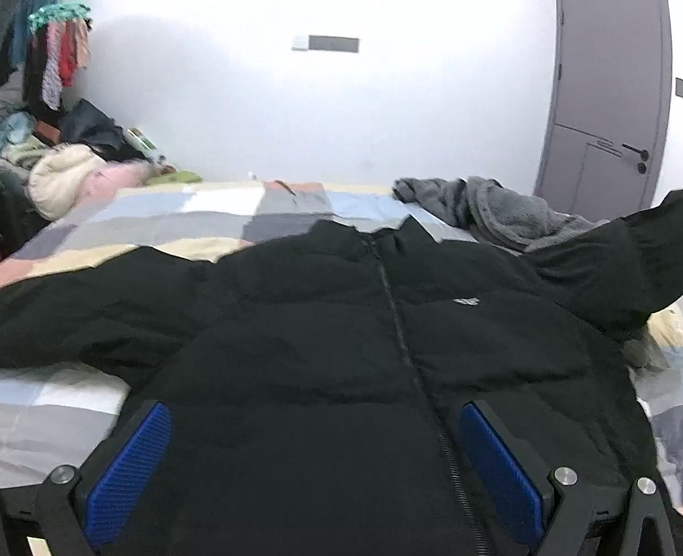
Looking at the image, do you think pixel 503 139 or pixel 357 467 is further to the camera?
pixel 503 139

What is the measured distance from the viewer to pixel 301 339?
339 millimetres

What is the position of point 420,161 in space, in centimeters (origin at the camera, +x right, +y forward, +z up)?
(44.0, 179.0, 64.5)

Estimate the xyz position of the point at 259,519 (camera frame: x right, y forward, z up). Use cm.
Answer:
(-4.9, 17.2, -15.1)

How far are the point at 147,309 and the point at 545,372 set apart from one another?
0.430 metres

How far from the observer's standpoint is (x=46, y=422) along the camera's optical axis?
226 millimetres

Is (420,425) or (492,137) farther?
(492,137)

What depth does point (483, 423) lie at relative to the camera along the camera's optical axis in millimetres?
90

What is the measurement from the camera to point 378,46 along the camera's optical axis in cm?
144.7

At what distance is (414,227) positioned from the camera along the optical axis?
570mm

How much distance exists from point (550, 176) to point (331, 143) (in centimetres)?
132.9

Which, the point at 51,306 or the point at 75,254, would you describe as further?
the point at 75,254

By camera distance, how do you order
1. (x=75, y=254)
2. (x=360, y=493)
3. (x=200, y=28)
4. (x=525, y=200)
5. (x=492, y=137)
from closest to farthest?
1. (x=360, y=493)
2. (x=75, y=254)
3. (x=525, y=200)
4. (x=200, y=28)
5. (x=492, y=137)

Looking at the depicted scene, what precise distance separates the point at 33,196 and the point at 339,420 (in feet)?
5.575

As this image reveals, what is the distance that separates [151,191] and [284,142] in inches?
39.19

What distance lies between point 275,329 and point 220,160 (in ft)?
5.230

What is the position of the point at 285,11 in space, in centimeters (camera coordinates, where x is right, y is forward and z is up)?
(-24.1, 130.5, 132.9)

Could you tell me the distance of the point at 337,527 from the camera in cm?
17.0

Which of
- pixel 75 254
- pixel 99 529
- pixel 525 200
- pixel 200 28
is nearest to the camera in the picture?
pixel 99 529

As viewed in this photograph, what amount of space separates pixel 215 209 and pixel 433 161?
1425 millimetres

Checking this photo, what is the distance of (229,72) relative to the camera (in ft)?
4.715

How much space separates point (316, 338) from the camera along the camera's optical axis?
0.346m

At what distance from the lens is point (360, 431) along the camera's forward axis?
246 mm
